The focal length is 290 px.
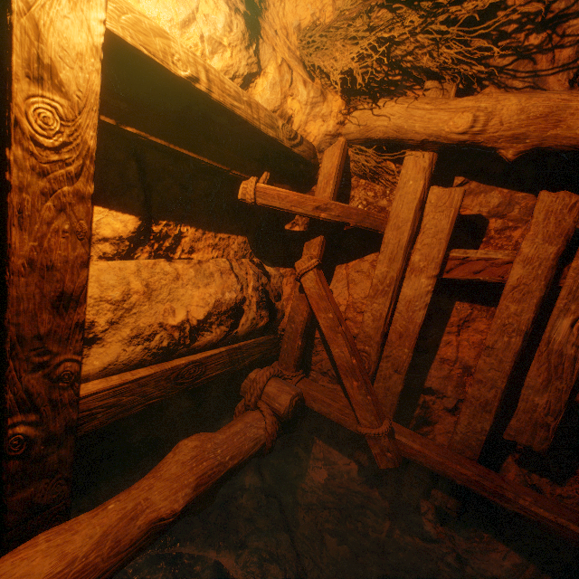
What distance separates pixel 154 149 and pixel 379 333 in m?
2.28

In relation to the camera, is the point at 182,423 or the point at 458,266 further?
the point at 182,423

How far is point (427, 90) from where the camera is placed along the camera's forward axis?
2367 mm

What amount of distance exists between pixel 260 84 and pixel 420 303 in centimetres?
214

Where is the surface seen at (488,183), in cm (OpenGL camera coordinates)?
(176, 94, -257)

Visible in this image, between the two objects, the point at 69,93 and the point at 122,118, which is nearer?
the point at 69,93

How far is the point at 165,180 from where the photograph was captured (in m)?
1.96

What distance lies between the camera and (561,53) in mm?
2217

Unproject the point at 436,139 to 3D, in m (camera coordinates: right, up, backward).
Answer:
(1.11, 1.14, -2.20)

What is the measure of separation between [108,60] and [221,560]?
549 centimetres

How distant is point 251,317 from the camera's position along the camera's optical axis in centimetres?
271

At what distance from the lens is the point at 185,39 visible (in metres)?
1.77

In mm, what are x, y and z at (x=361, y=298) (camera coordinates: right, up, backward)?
(755, -100, -3039)

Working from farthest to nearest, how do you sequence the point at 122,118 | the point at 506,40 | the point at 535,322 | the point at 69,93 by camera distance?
1. the point at 506,40
2. the point at 535,322
3. the point at 122,118
4. the point at 69,93

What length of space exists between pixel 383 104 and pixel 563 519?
3211 mm

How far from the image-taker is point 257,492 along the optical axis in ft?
12.7

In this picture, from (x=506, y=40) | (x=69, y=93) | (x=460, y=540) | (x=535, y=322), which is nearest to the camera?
(x=69, y=93)

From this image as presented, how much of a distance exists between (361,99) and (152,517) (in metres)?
3.21

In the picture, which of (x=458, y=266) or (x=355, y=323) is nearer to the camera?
(x=458, y=266)

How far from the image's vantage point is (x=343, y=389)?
10.7 ft

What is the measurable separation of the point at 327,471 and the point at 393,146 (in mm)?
3439

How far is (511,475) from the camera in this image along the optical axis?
2422mm

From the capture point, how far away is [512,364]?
7.09ft
